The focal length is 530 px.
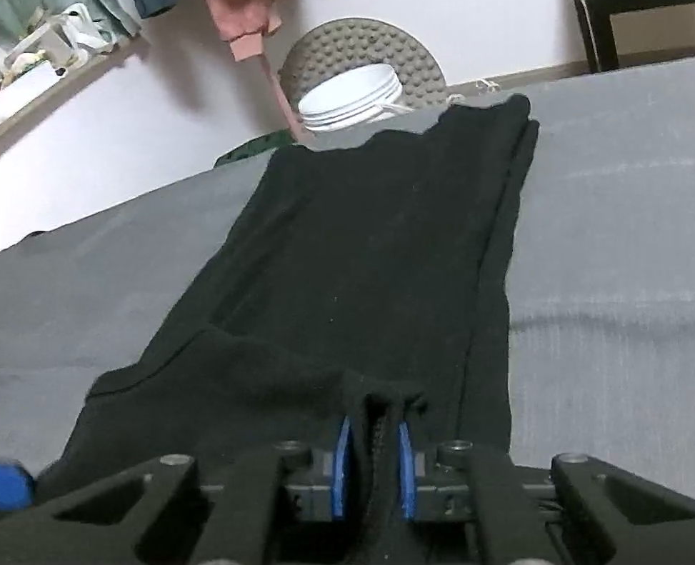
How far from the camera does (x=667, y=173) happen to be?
21.5cm

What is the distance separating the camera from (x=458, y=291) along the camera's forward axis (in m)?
0.186

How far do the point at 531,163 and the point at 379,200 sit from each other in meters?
0.082

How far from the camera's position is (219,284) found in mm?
239

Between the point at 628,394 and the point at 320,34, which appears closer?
the point at 628,394

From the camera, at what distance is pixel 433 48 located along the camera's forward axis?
1.356m

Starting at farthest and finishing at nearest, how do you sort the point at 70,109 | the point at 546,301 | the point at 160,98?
1. the point at 160,98
2. the point at 70,109
3. the point at 546,301

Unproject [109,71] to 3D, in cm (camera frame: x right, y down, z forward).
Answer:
(-55.6, -48.9, 107.4)

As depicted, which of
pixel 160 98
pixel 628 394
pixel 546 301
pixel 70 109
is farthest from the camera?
pixel 160 98

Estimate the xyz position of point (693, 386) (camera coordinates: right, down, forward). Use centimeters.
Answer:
(11.1, 3.3, 14.1)

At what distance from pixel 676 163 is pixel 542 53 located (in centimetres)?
125.2

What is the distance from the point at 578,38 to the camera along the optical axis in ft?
3.966

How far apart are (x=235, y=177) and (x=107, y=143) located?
83.0cm

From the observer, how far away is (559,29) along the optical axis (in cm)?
121.2

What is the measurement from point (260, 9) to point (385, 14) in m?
0.378

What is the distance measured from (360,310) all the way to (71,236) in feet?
1.452

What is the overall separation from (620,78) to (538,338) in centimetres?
21.7

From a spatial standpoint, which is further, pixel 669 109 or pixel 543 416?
pixel 669 109

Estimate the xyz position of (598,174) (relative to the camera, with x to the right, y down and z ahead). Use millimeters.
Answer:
(122, -53, 234)

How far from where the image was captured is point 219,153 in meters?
1.401

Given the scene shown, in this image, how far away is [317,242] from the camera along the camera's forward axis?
0.796 feet

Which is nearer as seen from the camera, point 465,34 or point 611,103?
point 611,103

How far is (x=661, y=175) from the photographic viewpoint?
0.216m
